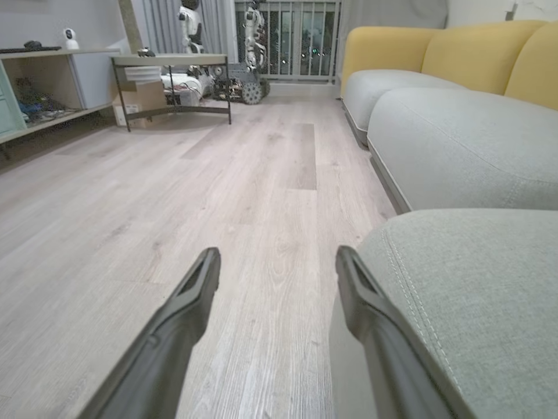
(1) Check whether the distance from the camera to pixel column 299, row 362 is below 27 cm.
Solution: nope
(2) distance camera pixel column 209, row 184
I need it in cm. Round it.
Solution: Estimated at 129 cm.
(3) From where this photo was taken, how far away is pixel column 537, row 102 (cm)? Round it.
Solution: The depth is 119 cm.
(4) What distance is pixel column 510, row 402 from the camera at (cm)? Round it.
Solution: 17 cm from the camera.
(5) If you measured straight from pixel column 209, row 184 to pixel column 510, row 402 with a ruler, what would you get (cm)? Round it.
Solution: Roughly 122 cm in a straight line.
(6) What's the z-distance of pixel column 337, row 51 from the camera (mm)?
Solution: Roughly 3362 mm from the viewpoint.
